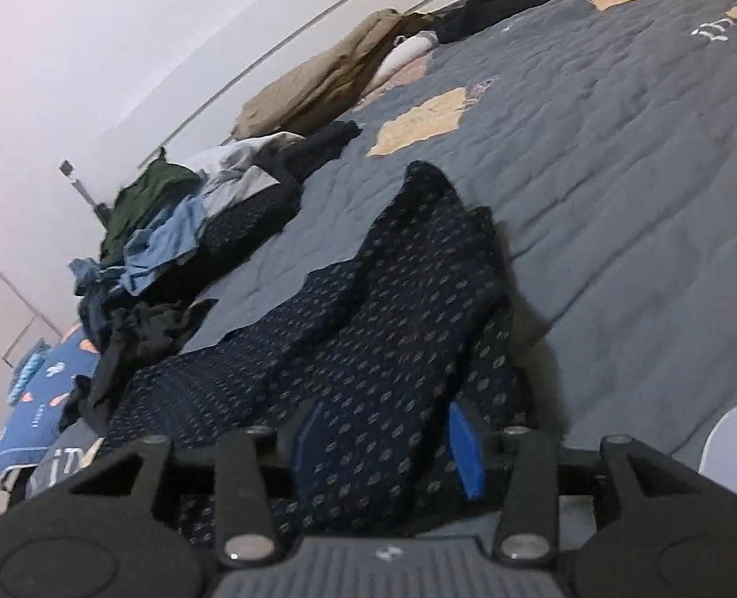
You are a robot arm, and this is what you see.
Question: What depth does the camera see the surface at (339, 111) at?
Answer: 129.6 centimeters.

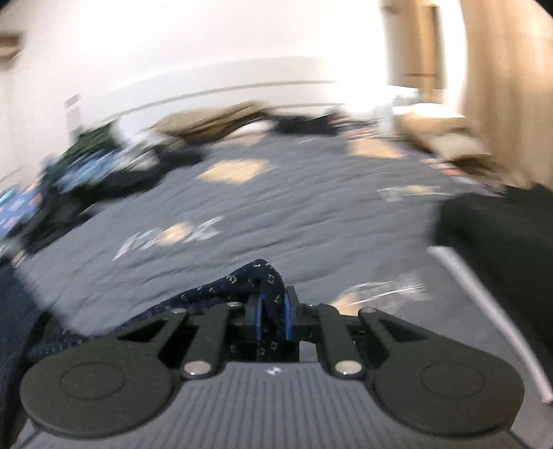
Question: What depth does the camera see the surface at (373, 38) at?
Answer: 137.2 centimeters.

